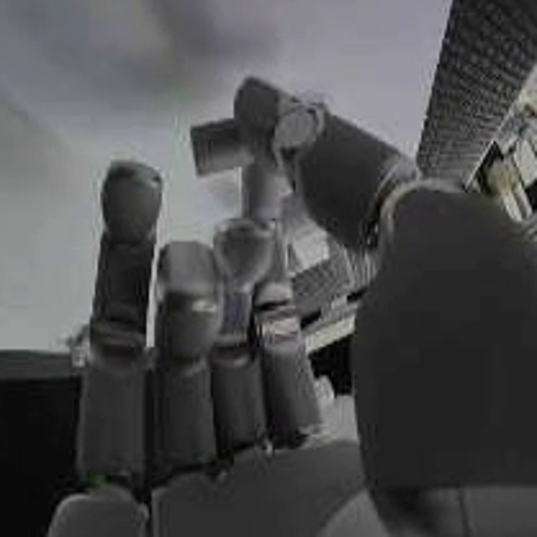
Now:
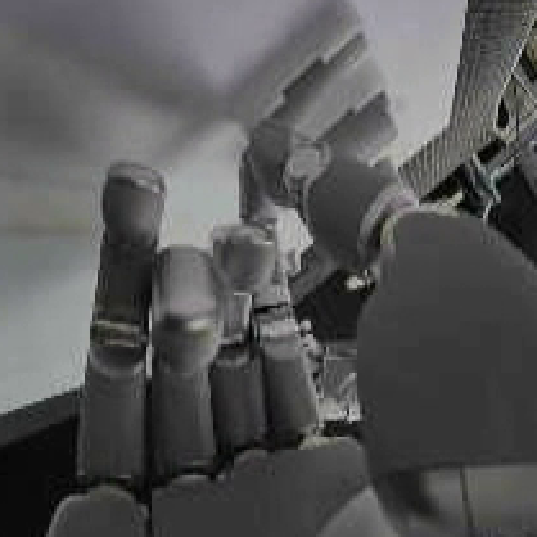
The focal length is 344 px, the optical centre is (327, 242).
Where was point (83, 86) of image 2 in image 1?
[106, 70]
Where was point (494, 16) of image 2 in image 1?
[450, 133]
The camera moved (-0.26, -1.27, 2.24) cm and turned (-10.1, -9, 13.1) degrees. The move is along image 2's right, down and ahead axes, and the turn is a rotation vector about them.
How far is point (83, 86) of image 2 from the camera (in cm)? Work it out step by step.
In image 1: (106, 70)
Lens distortion: too large to triangulate
Depth by eye ≈ 7.6 cm
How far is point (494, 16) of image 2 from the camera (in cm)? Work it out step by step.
In image 1: (450, 133)
Lens distortion: too large to triangulate
Depth by eye ≈ 21.3 cm
